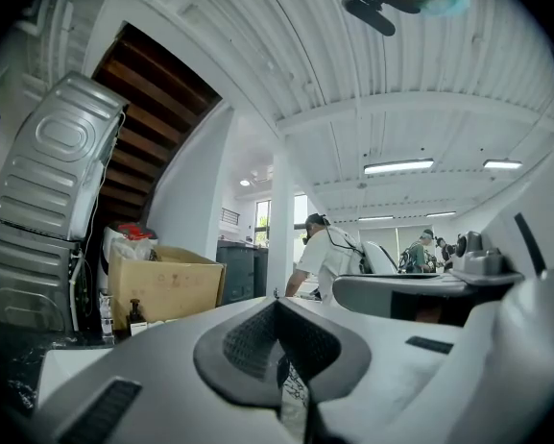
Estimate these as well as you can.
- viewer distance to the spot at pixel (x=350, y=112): 1.30 meters.
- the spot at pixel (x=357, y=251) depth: 0.78 meters.
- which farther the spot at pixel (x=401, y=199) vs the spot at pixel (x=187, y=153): The spot at pixel (x=401, y=199).
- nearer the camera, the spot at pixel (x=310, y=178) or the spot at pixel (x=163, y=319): The spot at pixel (x=163, y=319).
